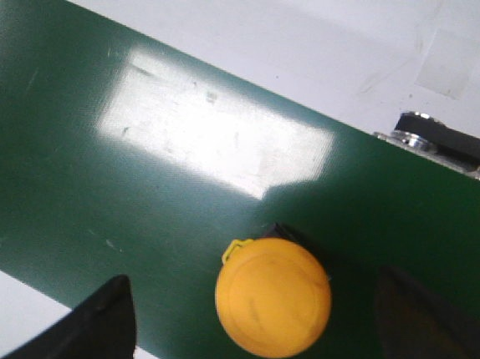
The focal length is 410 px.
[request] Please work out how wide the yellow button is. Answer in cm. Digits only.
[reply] 3.7
